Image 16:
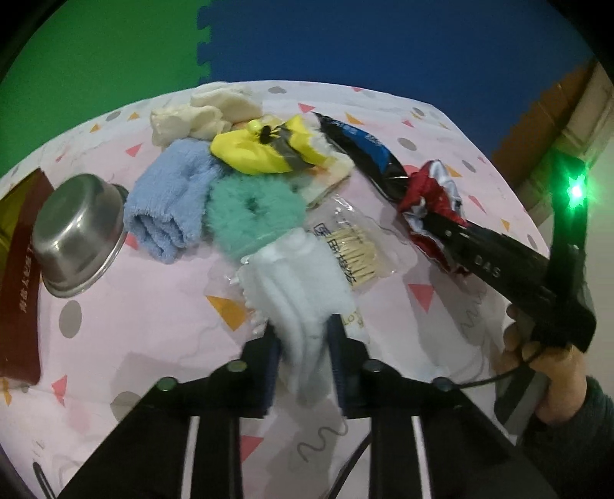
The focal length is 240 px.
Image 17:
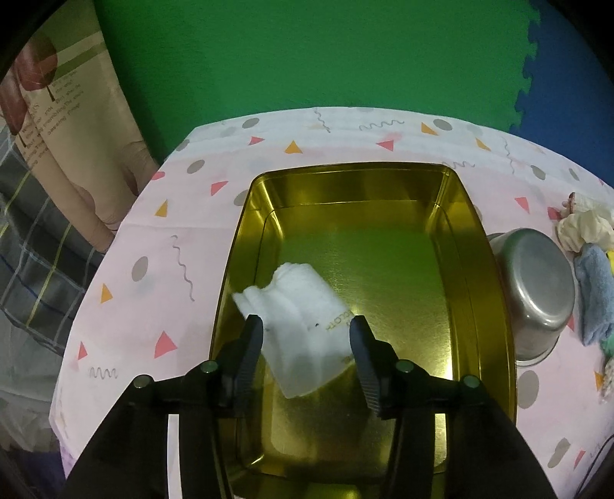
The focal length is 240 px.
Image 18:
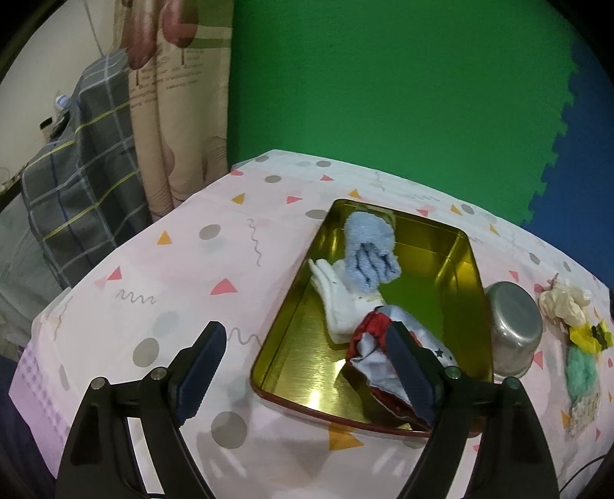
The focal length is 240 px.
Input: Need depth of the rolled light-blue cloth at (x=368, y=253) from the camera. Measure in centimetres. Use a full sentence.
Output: In camera coordinates, the rolled light-blue cloth at (x=368, y=253) has a depth of 20.1cm.
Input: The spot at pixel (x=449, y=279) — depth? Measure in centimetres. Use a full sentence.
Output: The spot at pixel (x=449, y=279) has a depth from the camera of 25.1cm.
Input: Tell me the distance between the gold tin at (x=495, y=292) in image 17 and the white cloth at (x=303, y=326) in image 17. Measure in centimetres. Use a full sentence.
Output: Going straight from the gold tin at (x=495, y=292) in image 17 to the white cloth at (x=303, y=326) in image 17 covers 12.6cm.
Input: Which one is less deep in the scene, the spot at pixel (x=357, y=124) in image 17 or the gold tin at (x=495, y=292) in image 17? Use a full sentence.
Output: From the camera's viewpoint, the closer of the spot at pixel (x=357, y=124) in image 17 and the gold tin at (x=495, y=292) in image 17 is the gold tin at (x=495, y=292) in image 17.
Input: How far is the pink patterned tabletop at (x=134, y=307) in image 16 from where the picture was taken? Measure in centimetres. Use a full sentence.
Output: The camera is separated from the pink patterned tabletop at (x=134, y=307) in image 16 by 13.4cm.
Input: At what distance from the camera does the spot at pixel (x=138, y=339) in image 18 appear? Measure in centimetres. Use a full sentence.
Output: The scene depth at the spot at pixel (x=138, y=339) in image 18 is 18.4cm.
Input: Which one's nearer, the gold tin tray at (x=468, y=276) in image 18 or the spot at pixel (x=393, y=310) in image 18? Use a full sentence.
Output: Measured from the camera, the closer of the gold tin tray at (x=468, y=276) in image 18 and the spot at pixel (x=393, y=310) in image 18 is the spot at pixel (x=393, y=310) in image 18.
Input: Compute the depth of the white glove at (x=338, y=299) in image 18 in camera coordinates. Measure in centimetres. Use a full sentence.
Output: The estimated depth of the white glove at (x=338, y=299) in image 18 from the camera is 19.1cm.
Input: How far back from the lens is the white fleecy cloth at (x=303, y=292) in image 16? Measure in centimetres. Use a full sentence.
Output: The distance between the lens and the white fleecy cloth at (x=303, y=292) in image 16 is 11.9cm.
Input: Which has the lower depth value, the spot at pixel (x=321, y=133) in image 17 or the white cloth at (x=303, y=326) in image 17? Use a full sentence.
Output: In the comparison between the spot at pixel (x=321, y=133) in image 17 and the white cloth at (x=303, y=326) in image 17, the closer to the camera is the white cloth at (x=303, y=326) in image 17.
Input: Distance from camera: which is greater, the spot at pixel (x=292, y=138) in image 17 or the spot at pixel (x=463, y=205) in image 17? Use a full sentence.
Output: Seen from the camera, of the spot at pixel (x=292, y=138) in image 17 and the spot at pixel (x=463, y=205) in image 17 the further one is the spot at pixel (x=292, y=138) in image 17.
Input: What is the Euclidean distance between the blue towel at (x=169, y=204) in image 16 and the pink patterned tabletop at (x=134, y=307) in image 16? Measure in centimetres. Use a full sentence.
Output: The Euclidean distance from the blue towel at (x=169, y=204) in image 16 to the pink patterned tabletop at (x=134, y=307) in image 16 measures 7.8cm.
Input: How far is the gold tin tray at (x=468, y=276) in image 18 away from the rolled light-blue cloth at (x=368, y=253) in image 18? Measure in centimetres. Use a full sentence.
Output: The 3D distance between the gold tin tray at (x=468, y=276) in image 18 and the rolled light-blue cloth at (x=368, y=253) in image 18 comes to 12.6cm.
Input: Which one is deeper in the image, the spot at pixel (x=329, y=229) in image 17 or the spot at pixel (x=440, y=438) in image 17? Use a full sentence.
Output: Of the spot at pixel (x=440, y=438) in image 17 and the spot at pixel (x=329, y=229) in image 17, the more remote from the camera is the spot at pixel (x=329, y=229) in image 17.
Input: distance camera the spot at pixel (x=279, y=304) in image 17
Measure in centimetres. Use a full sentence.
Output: The spot at pixel (x=279, y=304) in image 17 has a depth from the camera of 15.1cm.
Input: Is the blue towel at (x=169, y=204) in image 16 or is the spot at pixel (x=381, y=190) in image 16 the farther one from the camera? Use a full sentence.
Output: Depth comparison of the blue towel at (x=169, y=204) in image 16 and the spot at pixel (x=381, y=190) in image 16: the farther is the spot at pixel (x=381, y=190) in image 16.
